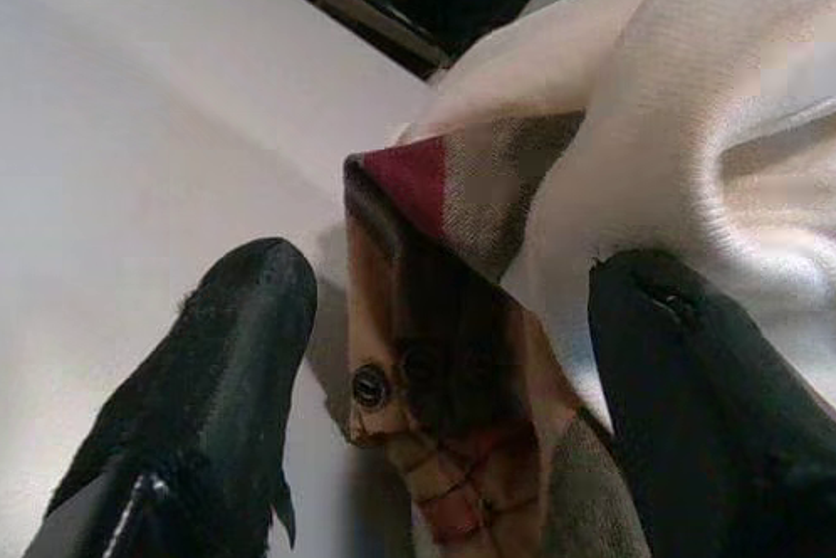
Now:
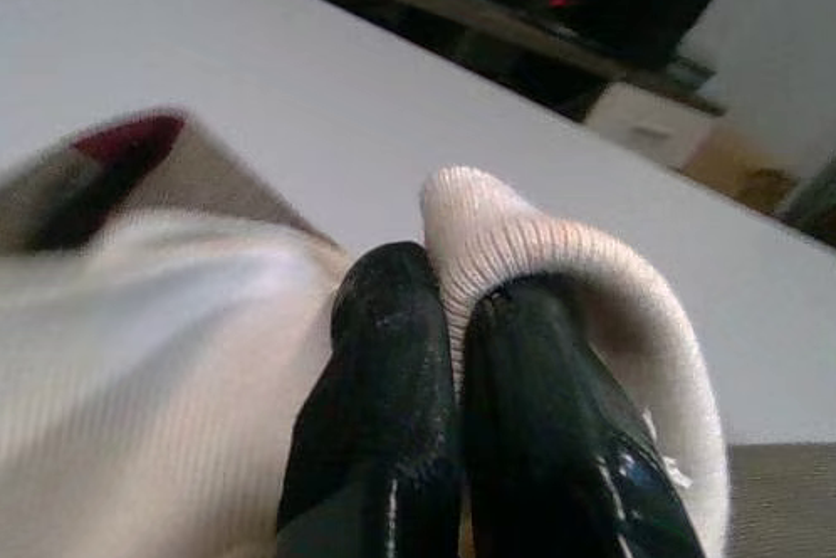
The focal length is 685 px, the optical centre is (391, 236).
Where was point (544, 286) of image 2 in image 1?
on the gripper
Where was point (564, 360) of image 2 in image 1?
on the gripper
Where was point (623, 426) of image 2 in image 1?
on the gripper
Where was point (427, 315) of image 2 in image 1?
on the gripper
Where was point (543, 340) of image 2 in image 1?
on the gripper
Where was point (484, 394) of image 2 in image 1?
on the gripper
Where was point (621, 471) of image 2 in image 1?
on the gripper
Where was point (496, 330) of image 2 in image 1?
on the gripper
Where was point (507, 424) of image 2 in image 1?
on the gripper
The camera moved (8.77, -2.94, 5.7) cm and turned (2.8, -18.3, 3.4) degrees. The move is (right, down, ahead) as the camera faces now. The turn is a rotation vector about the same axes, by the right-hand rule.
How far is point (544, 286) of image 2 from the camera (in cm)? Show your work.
In image 1: it moves with the camera, so can't triangulate
Estimated depth ≈ 7.9 cm
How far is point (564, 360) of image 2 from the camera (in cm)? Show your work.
In image 1: it moves with the camera, so can't triangulate
Estimated depth ≈ 6.8 cm
